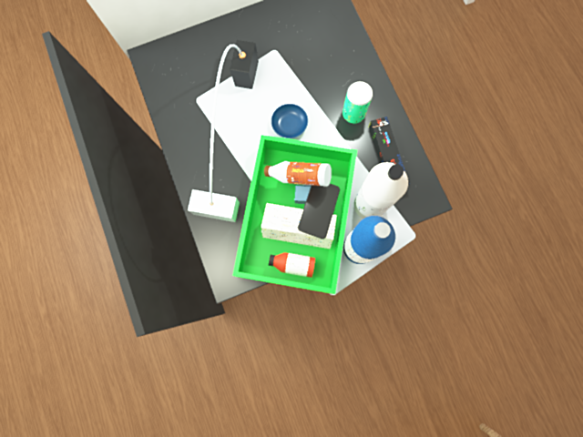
[INFO] deeper of point (233, 20) and the box at (287, 227): point (233, 20)
[INFO] sensor-to-phone at (319, 210) distance (meters): 1.035
[INFO] the bottle at (381, 189) camera depth (meters): 0.861
